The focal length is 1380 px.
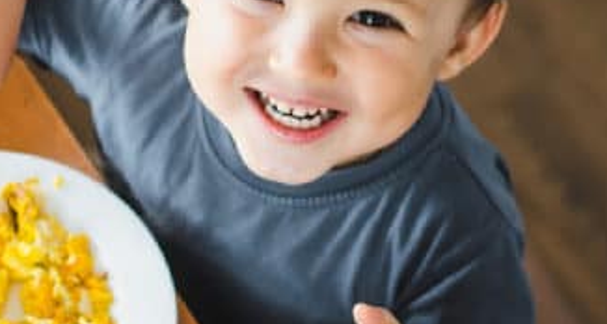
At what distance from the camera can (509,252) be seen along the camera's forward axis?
3.23ft

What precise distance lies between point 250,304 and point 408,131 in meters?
0.18

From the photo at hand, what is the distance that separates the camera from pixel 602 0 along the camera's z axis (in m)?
2.05

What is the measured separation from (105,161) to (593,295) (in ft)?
3.05

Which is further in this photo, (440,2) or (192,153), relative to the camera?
(192,153)

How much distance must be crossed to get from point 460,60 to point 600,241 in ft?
3.30

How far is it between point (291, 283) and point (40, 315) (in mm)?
229

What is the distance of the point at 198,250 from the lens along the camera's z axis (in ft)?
3.39

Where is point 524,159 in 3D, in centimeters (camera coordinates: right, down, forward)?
(31, 0, 192)

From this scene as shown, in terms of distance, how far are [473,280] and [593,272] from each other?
37.0 inches

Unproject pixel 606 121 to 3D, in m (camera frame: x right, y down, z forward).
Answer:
(0.43, -0.06, 1.96)

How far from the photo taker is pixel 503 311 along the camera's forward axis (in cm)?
97

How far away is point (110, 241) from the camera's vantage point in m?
0.87

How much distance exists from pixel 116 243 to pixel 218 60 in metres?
0.13

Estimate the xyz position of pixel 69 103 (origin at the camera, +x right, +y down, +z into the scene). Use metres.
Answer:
(-0.30, -0.08, 1.77)

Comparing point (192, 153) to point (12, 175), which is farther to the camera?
point (192, 153)

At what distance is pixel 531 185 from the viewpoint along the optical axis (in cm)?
191

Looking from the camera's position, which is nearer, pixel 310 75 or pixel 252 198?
pixel 310 75

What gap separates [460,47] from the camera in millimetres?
922

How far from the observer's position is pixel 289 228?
1.00 metres

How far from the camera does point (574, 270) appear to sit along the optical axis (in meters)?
1.87
